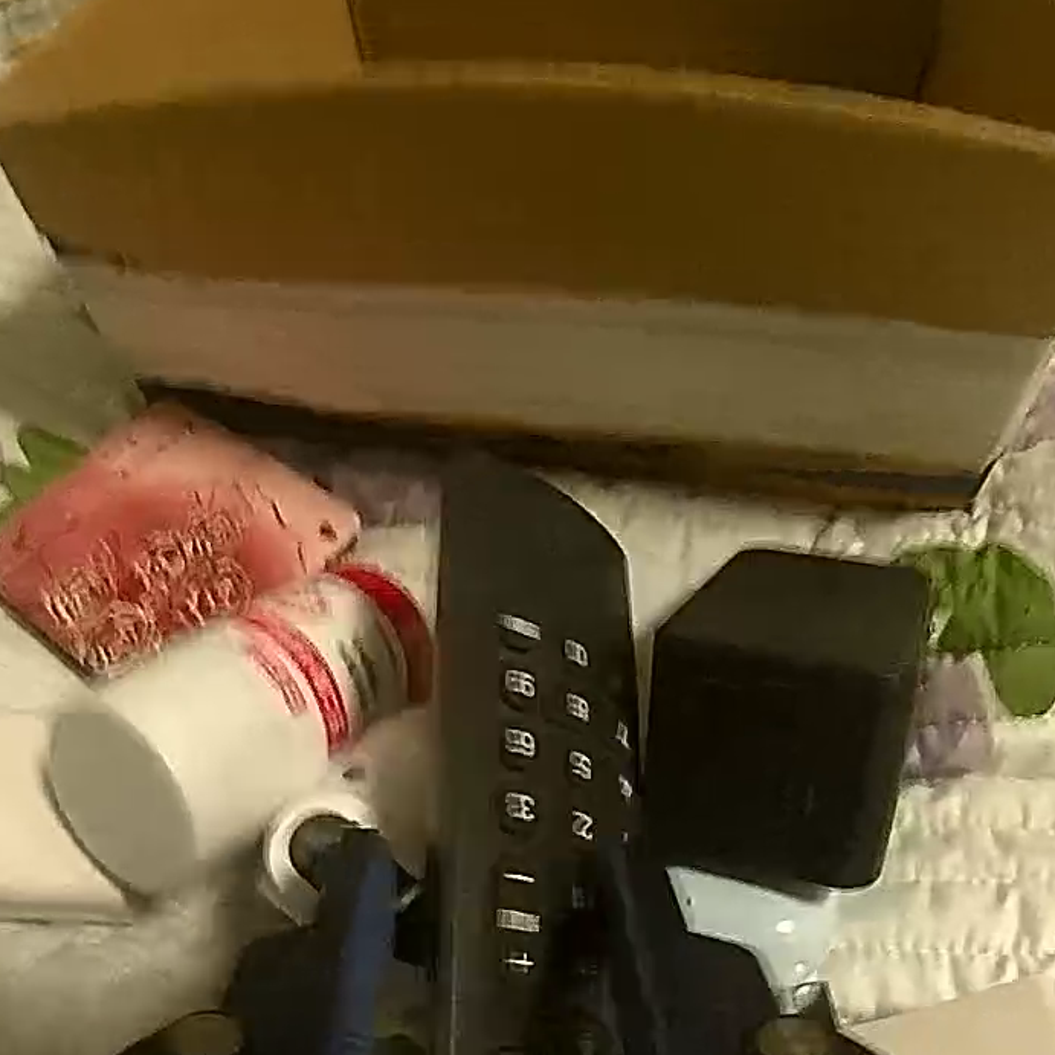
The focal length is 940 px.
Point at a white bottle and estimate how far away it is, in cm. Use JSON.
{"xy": [197, 744], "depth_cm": 13.7}
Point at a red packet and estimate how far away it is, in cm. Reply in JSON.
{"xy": [173, 522], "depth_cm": 20.4}
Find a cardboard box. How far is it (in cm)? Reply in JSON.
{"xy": [648, 136], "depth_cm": 13.1}
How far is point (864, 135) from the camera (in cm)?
12.1
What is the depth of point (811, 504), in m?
0.208
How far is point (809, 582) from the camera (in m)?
0.158
